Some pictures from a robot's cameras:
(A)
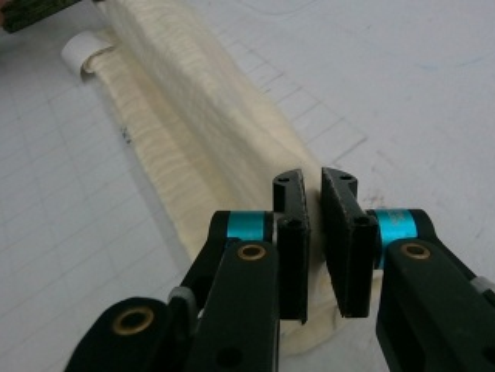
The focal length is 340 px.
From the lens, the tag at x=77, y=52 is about 27.7 centimetres away.
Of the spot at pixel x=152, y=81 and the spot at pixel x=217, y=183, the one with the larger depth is the spot at pixel x=152, y=81.
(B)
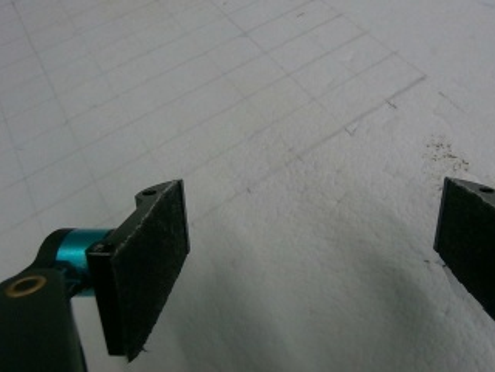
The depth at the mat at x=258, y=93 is 15.1 centimetres.
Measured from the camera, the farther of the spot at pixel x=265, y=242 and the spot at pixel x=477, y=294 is the spot at pixel x=265, y=242.
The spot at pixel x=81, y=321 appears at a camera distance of 10.9 centimetres.
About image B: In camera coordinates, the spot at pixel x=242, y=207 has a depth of 12.4 centimetres.
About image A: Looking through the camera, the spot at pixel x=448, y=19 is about 21.3 centimetres away.
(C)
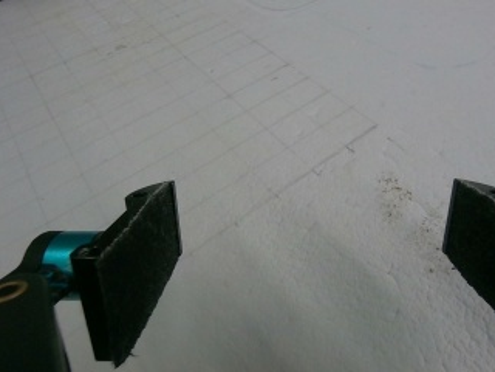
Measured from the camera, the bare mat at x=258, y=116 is 19.7 centimetres away.
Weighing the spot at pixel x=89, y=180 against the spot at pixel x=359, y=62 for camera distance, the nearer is the spot at pixel x=89, y=180.
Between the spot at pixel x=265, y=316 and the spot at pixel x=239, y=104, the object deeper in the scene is the spot at pixel x=239, y=104.
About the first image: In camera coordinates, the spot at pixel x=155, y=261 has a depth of 16.6 centimetres.
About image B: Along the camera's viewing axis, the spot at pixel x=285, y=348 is 9.8 centimetres out.
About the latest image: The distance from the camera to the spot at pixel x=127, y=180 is 18.1 centimetres.
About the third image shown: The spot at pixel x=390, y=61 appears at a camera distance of 21.3 centimetres.
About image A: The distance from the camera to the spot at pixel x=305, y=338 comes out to 12.8 centimetres.
